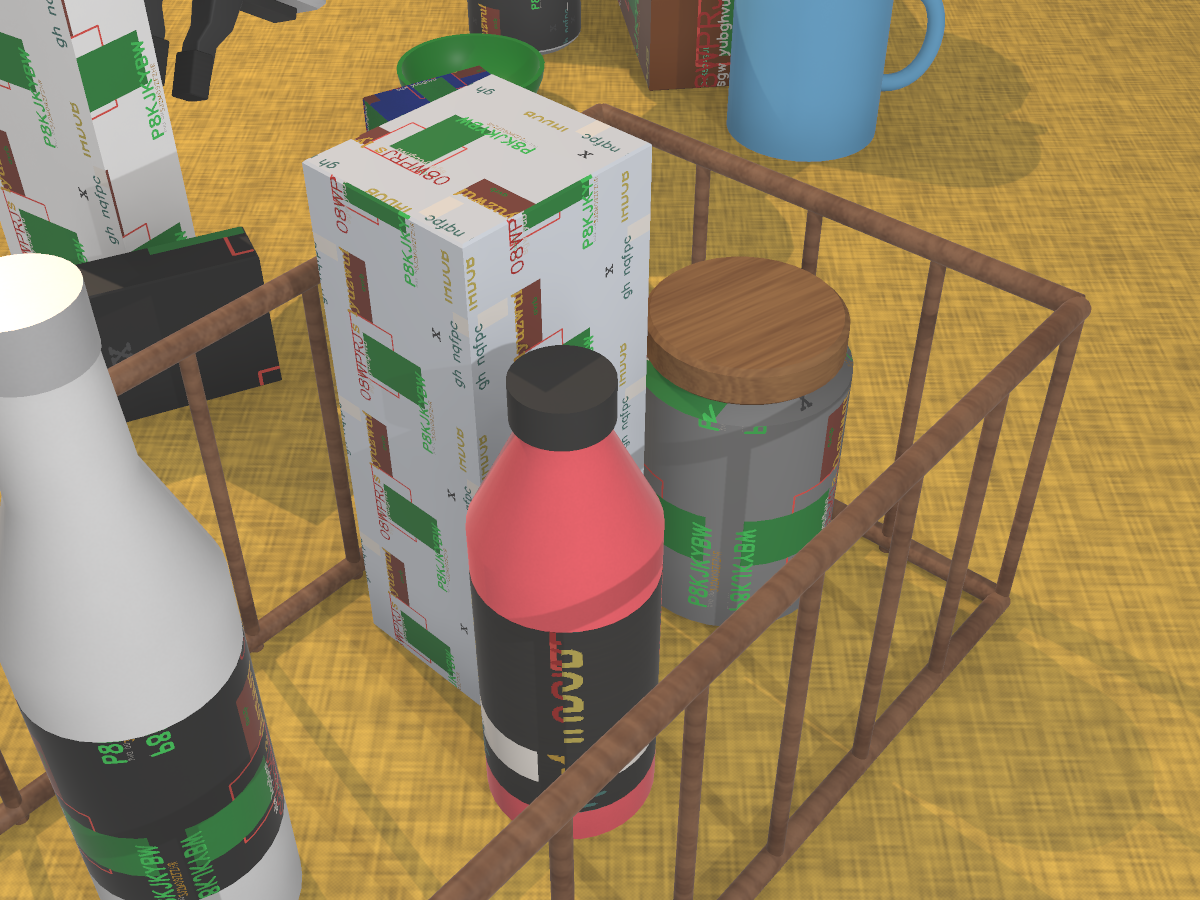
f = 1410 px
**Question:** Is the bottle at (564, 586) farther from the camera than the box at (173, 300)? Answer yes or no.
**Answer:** No

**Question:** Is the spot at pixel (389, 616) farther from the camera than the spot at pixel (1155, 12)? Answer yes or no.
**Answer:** No

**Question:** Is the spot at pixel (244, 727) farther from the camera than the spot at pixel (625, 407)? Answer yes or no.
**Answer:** No

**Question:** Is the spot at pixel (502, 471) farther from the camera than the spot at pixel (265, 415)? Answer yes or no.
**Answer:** No

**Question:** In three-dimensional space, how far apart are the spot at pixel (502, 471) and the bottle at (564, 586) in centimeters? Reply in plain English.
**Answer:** It's about 3.6 cm.

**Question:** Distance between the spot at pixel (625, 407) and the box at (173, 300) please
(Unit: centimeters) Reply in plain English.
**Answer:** Straight line: 23.7 cm.

